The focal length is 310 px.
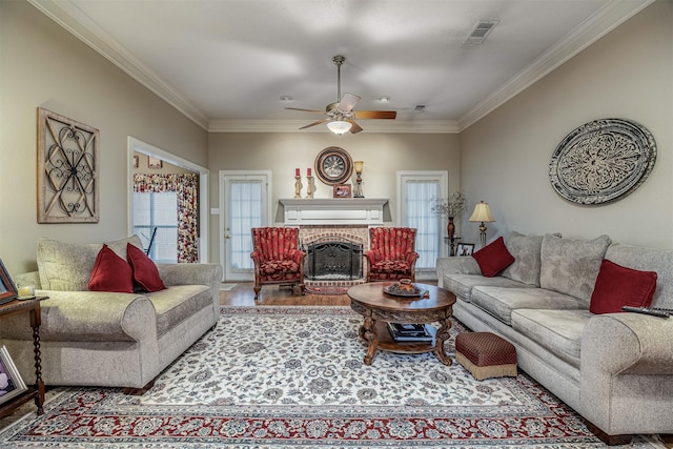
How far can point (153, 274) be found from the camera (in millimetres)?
2912

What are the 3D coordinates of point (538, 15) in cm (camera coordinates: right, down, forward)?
(178, -184, 275)

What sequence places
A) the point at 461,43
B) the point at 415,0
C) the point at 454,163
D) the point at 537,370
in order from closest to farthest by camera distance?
the point at 537,370 → the point at 415,0 → the point at 461,43 → the point at 454,163

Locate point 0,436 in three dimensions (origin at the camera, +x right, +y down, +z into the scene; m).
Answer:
(-1.84, 1.16, 1.71)

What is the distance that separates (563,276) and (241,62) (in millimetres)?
3988

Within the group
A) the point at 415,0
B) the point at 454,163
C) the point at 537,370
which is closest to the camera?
the point at 537,370

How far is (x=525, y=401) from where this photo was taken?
6.69ft

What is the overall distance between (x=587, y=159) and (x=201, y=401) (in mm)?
3825

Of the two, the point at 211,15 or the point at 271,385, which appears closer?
the point at 271,385

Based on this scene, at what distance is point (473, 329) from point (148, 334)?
2879 mm

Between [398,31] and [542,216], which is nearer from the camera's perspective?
[398,31]

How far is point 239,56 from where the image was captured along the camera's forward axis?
344 cm

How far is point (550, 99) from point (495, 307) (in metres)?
2.49

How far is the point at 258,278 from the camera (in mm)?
4566

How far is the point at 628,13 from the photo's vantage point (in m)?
2.55

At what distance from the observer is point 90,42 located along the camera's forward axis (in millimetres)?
2936

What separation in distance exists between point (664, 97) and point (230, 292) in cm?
528

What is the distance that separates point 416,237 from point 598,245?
3.41m

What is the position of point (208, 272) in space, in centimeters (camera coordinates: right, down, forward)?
(-134, 51, 327)

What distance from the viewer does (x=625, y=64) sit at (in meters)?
2.61

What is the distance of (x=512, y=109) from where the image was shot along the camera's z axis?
13.9 feet

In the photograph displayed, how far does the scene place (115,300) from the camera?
6.70 ft

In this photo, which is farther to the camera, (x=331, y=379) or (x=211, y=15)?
(x=211, y=15)
